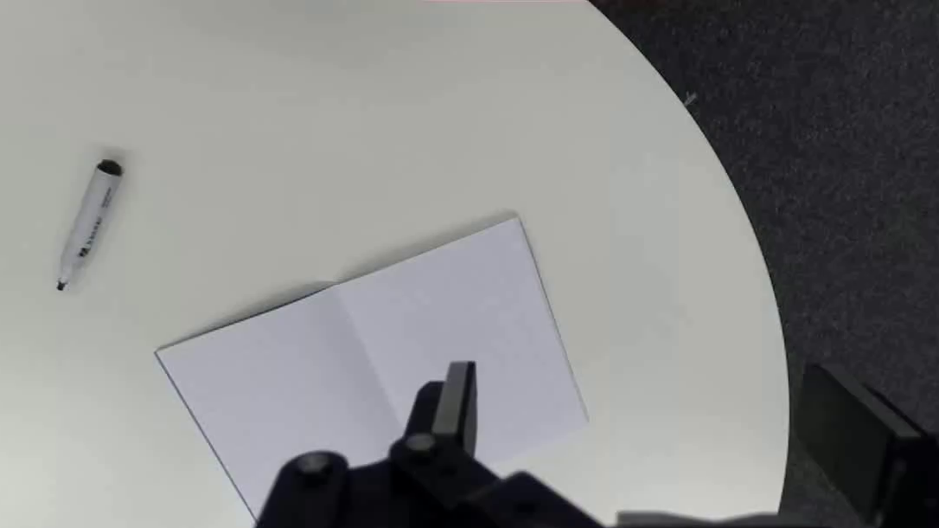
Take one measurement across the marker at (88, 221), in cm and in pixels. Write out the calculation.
Real size ≈ 12.2 cm
Edges: (61, 290), (114, 159)
Size in pixels = √((114 − 61)² + (290 − 159)²) = 141 px
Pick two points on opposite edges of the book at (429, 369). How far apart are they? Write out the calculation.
Real size ≈ 35.0 cm
Edges: (213, 450), (555, 323)
Size in pixels = √((555 − 213)² + (450 − 323)²) = 365 px
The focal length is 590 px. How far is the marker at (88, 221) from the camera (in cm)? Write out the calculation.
Distance from the camera = focal length × real size / size in pixels = 590 × 12.2 / 141 = 51.0 cm
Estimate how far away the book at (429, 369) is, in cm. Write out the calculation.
Distance from the camera = focal length × real size / size in pixels = 590 × 35.0 / 365 = 56.6 cm
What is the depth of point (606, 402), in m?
0.606
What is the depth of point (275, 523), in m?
0.095
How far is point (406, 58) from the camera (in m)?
0.486
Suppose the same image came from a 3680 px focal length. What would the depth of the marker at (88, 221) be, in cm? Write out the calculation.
Distance from the camera = focal length × real size / size in pixels = 3680 × 12.2 / 141 = 318.4 cm
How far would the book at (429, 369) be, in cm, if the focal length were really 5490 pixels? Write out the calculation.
Distance from the camera = focal length × real size / size in pixels = 5490 × 35.0 / 365 = 526.4 cm
